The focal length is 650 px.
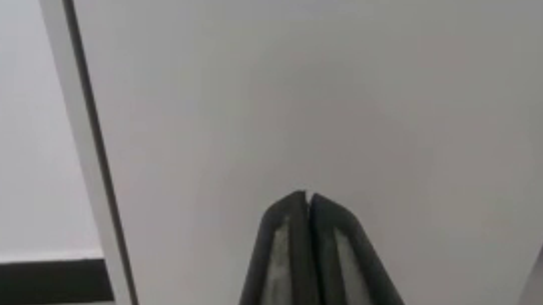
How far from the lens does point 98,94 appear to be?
0.283 meters

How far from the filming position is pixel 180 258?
0.351 metres

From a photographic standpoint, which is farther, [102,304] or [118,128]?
[102,304]

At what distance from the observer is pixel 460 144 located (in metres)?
0.327

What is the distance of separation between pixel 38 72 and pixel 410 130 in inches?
15.17

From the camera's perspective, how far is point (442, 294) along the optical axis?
1.311 ft

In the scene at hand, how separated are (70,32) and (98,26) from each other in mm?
11

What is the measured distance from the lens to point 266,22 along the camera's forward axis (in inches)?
10.79

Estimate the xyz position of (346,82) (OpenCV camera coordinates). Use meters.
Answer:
(0.033, -0.030, 0.297)

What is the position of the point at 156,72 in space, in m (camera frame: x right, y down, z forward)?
(-0.048, -0.032, 0.281)

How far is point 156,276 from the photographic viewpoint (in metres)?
0.358

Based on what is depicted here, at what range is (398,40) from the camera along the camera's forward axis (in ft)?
0.943

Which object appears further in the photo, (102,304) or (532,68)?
(102,304)

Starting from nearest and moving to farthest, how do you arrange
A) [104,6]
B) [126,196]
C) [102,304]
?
[104,6] → [126,196] → [102,304]

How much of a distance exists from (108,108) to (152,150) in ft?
0.095

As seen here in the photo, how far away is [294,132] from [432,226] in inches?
4.13

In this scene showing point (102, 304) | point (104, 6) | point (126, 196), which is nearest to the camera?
point (104, 6)

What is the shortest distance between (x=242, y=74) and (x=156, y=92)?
37mm

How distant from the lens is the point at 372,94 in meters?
0.302

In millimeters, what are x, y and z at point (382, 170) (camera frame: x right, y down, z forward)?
(55, 10, 330)

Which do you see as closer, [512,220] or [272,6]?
[272,6]

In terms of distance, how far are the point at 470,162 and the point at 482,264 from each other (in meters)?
0.084

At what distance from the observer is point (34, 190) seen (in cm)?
66.7
